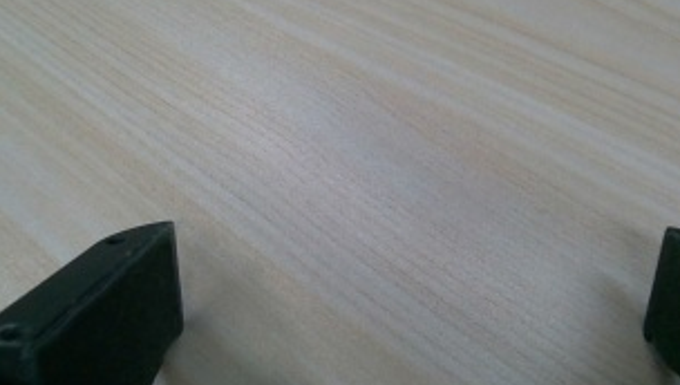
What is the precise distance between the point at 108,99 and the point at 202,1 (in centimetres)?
4.1

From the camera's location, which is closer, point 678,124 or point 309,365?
point 309,365

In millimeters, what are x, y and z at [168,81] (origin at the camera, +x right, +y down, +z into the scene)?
(-45, -29, 131)

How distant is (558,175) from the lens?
0.11 metres

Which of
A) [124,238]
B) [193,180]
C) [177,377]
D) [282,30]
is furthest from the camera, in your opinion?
[282,30]

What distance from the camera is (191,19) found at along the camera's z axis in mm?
142

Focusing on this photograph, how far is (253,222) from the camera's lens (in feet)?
0.36

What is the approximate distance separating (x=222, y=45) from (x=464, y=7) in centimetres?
6.9

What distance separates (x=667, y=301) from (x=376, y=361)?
0.172 ft

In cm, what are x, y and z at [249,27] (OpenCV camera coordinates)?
(-2.5, -4.6, 13.9)

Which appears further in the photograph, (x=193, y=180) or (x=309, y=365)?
(x=193, y=180)

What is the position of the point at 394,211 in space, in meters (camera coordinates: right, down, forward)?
(0.013, 0.004, 0.110)

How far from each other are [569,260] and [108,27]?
13.6cm

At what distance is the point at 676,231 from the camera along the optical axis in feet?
0.25

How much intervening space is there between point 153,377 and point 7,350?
30mm

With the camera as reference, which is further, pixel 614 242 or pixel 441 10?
pixel 441 10

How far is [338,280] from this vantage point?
10.3 cm

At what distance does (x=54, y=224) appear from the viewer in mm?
112

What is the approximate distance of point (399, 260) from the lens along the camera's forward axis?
10.4 cm

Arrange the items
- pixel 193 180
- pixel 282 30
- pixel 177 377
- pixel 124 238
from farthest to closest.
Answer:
pixel 282 30 → pixel 193 180 → pixel 177 377 → pixel 124 238

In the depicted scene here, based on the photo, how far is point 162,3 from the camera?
145mm

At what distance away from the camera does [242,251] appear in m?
0.11

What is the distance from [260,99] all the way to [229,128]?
0.037 feet
